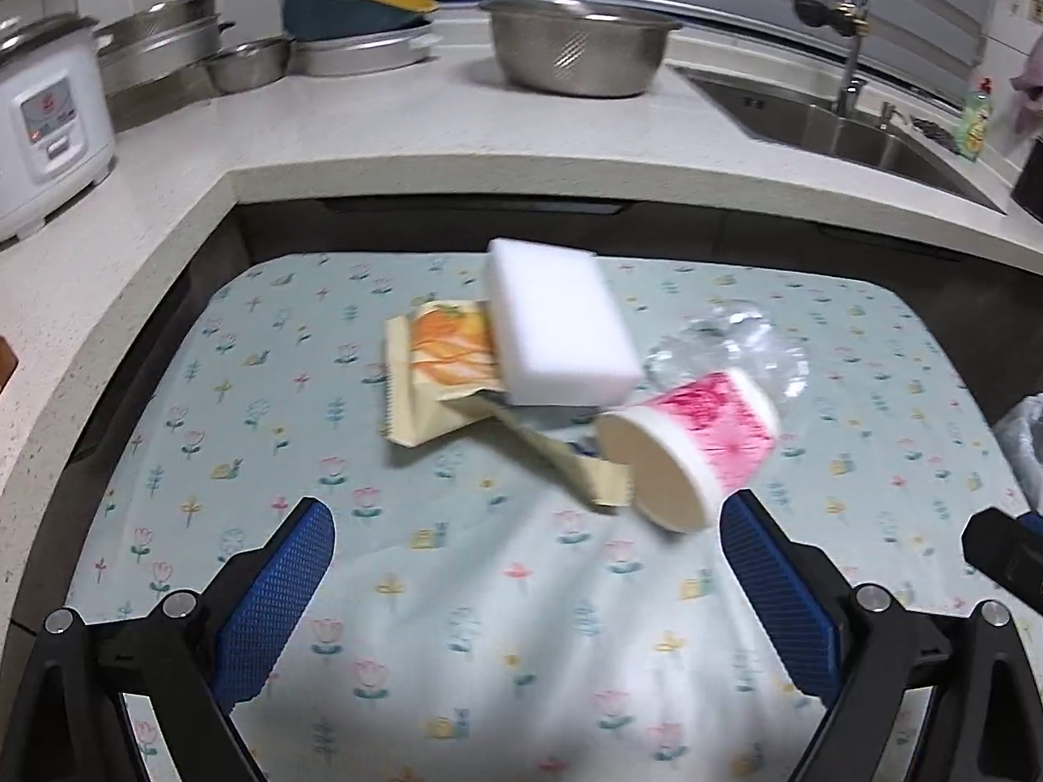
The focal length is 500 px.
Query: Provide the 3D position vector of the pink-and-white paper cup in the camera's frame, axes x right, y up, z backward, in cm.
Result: (8.1, -4.2, -22.2)
